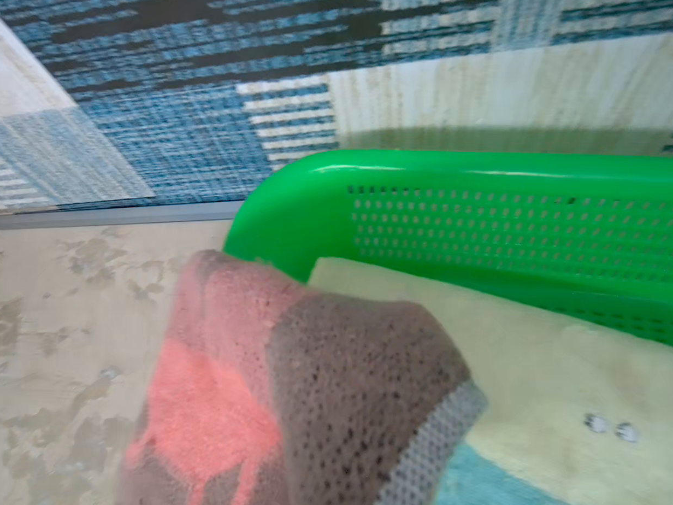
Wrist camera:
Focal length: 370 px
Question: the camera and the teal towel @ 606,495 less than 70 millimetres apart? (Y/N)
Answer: N

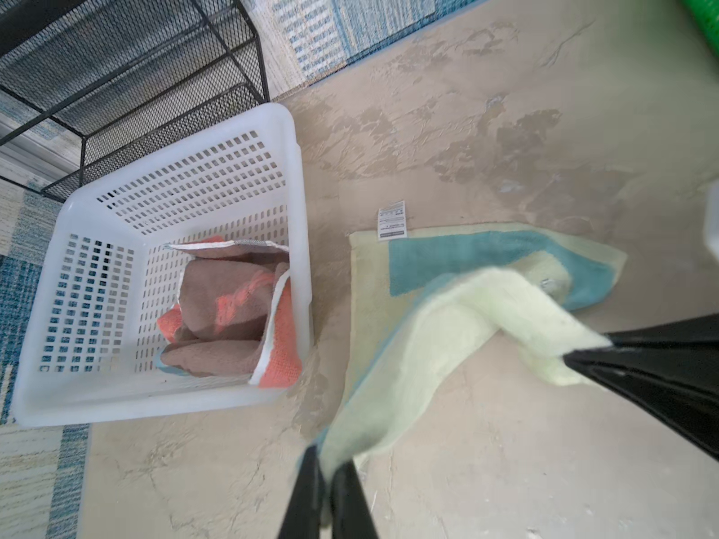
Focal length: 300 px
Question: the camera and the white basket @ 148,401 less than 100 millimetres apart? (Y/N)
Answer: N

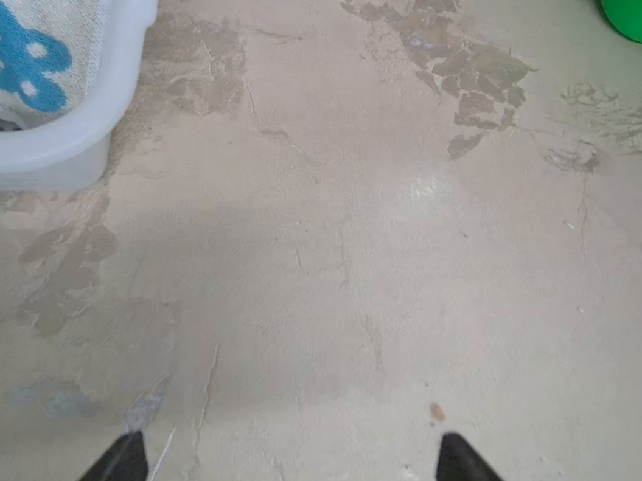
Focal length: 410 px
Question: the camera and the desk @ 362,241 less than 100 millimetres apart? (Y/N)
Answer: N

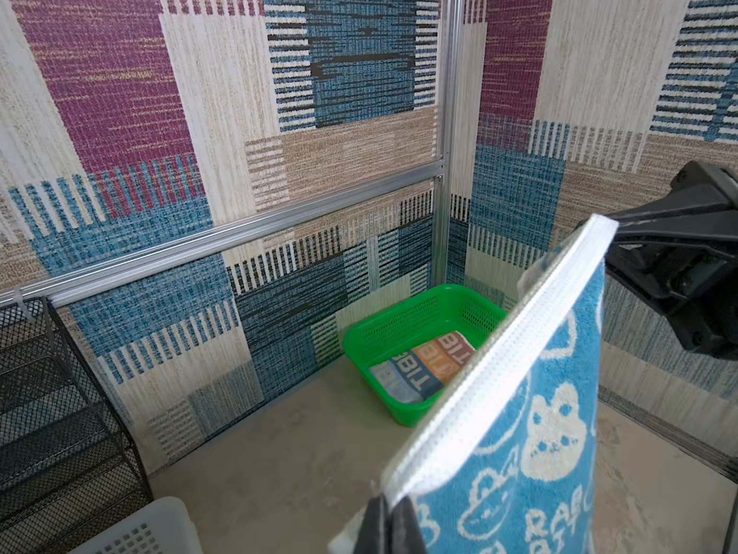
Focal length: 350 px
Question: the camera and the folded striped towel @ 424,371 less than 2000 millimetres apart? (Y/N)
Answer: Y

